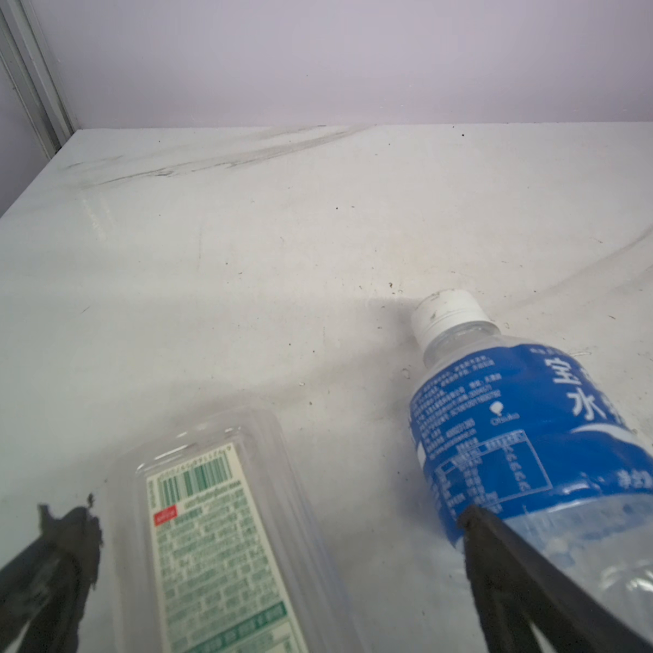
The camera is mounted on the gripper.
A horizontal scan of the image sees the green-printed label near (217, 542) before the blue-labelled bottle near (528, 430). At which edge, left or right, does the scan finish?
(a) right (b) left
a
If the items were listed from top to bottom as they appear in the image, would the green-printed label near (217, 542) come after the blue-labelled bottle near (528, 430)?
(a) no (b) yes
b
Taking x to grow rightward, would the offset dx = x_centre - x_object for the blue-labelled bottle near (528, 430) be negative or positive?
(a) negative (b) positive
a
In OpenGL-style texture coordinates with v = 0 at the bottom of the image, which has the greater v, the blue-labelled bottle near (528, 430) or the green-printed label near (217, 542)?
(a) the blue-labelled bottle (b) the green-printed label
a
